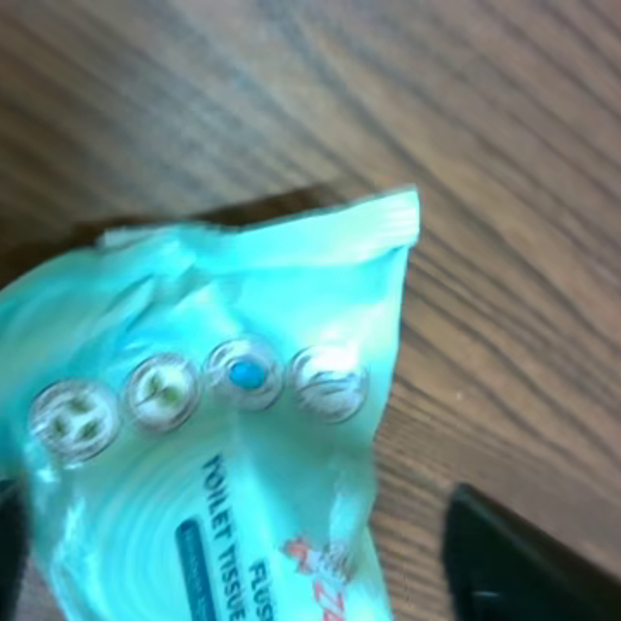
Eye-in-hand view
In the gripper's forward direction, the gap from the tips to the teal packet measures 0.3 inches.
The up/down offset of the teal packet from the tool axis, in the tool frame, is 0.9 inches up.
